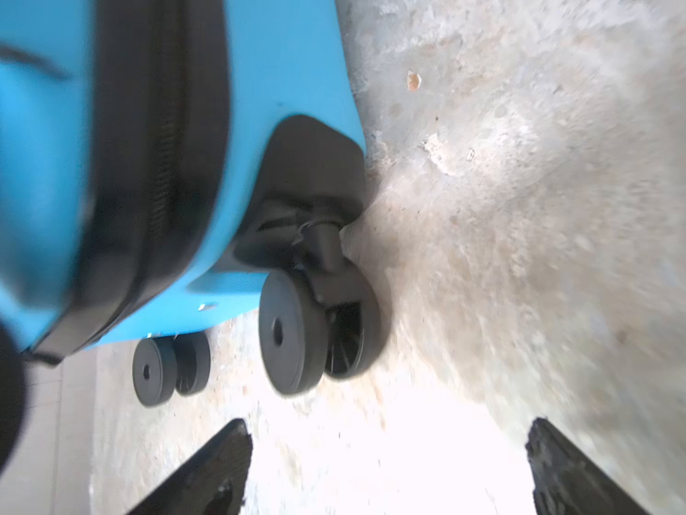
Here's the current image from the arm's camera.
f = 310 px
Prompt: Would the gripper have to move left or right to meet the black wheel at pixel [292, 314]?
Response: left

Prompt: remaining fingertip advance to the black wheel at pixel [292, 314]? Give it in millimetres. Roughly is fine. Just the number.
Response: 55

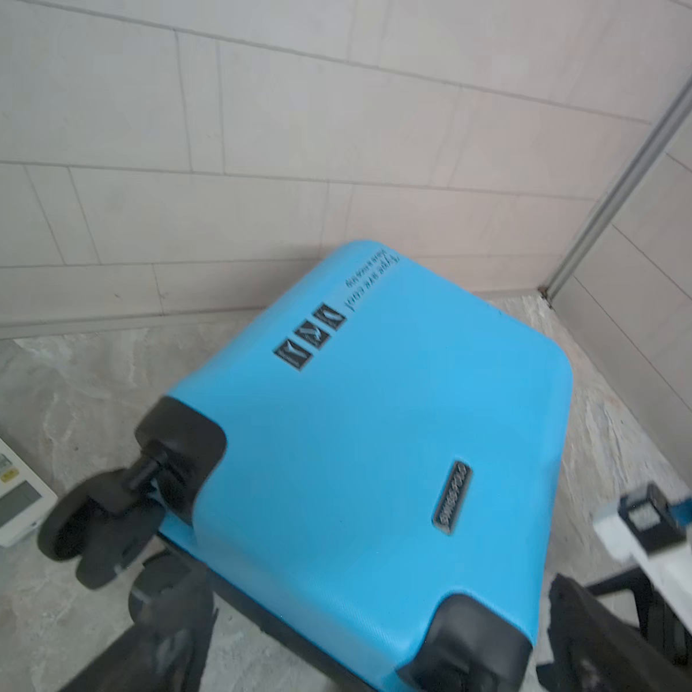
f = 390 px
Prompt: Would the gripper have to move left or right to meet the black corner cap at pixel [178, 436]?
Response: left

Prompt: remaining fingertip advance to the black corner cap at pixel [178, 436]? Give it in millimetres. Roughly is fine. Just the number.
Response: 149

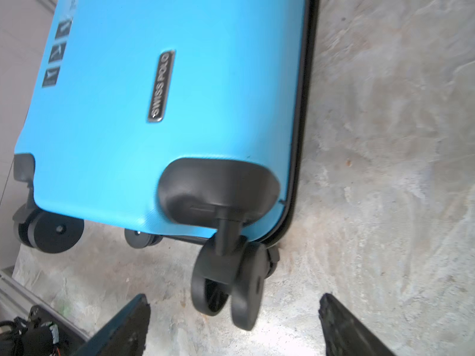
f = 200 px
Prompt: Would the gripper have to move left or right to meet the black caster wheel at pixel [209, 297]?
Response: left

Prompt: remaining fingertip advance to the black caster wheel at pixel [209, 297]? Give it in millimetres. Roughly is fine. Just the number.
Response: 36

